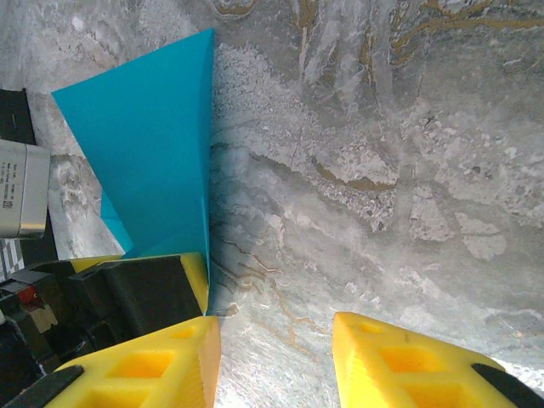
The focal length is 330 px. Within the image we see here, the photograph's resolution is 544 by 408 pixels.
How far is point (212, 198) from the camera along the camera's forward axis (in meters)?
0.20

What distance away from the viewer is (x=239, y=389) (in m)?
0.21

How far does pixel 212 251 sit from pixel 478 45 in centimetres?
16.8

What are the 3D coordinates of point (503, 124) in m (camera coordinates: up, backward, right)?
(0.024, -0.099, 0.070)

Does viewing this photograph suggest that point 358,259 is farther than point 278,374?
No

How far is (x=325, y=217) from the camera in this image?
14.8cm

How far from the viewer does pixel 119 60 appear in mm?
273

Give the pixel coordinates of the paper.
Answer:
(144, 153)

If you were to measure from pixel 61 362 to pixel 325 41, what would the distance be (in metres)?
0.17

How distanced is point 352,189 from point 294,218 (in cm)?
3.5

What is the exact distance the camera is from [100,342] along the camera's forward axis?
14.5 centimetres

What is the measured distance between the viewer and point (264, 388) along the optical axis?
0.19 meters

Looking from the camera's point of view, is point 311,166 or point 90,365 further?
point 311,166

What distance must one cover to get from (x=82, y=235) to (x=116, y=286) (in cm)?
28.1

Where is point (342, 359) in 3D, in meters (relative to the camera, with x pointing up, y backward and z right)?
(-0.039, -0.083, 0.018)

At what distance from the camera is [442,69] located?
10.9 centimetres

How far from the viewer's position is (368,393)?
6.3cm

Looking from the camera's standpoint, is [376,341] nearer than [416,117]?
Yes
